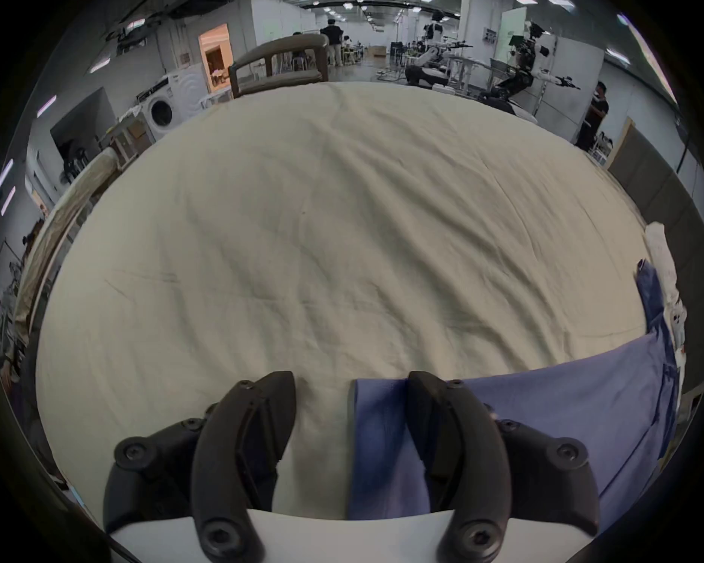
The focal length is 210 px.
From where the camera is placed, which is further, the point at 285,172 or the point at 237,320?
the point at 285,172

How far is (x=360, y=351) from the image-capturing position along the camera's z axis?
0.393ft

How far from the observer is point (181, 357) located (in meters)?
0.12

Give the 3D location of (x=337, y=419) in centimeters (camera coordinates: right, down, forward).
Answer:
(-0.8, 7.9, 10.5)

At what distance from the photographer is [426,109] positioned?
1.109ft

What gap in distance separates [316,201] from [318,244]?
0.166 feet

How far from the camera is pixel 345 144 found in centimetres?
23.7

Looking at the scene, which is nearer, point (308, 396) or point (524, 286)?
point (308, 396)

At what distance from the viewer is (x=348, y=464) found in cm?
9.3

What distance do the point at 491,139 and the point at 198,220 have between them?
0.48 m

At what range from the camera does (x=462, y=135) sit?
0.893 ft

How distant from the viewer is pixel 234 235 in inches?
6.51

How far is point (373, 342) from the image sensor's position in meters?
0.12

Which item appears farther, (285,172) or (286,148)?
(286,148)

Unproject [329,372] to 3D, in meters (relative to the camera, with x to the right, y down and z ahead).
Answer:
(-0.013, 0.052, 0.115)

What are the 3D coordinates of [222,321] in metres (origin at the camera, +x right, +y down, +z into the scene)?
(-0.090, 0.028, 0.130)

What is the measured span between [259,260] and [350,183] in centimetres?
11.2

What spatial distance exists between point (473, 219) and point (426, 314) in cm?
10.9

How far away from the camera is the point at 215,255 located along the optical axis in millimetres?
156

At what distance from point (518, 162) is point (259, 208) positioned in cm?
38.8

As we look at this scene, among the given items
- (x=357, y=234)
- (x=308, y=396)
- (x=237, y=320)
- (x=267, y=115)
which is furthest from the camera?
(x=267, y=115)

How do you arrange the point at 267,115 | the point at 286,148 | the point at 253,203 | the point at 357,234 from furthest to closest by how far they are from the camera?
the point at 267,115
the point at 286,148
the point at 253,203
the point at 357,234

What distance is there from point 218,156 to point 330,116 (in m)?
0.20
